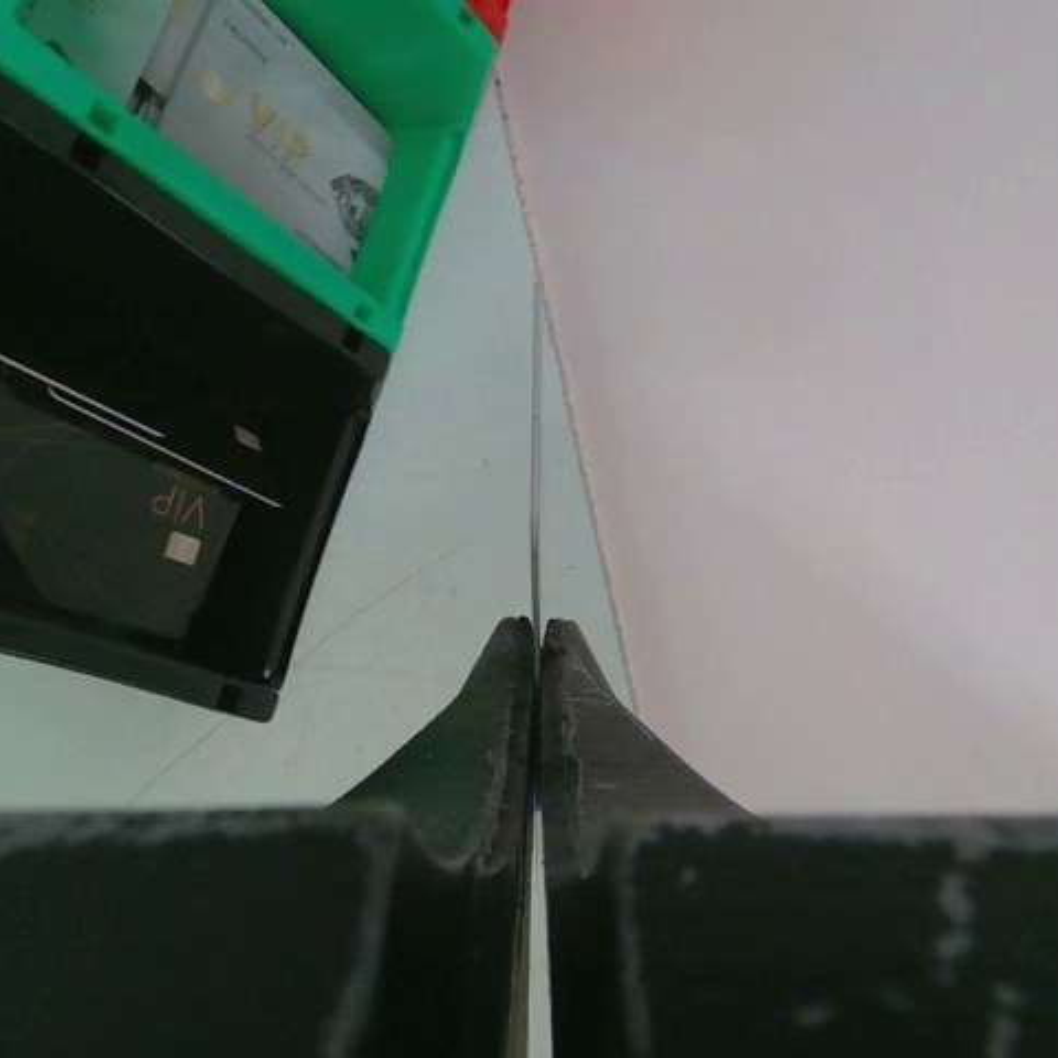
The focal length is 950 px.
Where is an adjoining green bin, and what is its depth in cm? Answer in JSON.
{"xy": [415, 54], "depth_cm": 33.0}
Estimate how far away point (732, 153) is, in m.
0.392
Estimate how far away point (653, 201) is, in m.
0.424
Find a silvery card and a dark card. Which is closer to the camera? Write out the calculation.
Silvery card: at (274, 144), depth ≈ 32.4 cm
Dark card: at (60, 519), depth ≈ 27.3 cm
Depths: 27.3 < 32.4
Closer to the camera: dark card
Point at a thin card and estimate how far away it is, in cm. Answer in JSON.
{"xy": [532, 463], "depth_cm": 48.7}
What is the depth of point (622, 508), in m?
0.519
